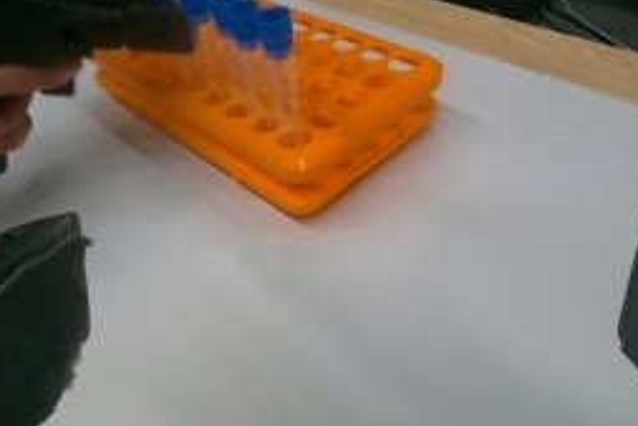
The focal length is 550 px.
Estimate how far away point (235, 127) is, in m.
0.299
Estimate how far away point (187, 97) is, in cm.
32.8
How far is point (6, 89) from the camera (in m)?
0.269
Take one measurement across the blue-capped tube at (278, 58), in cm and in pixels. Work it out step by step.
Real size: about 6.8 cm
Endpoints: (272, 9), (291, 143)
Size in pixels = sqrt((291 - 272)^2 + (143 - 9)^2) = 135 px
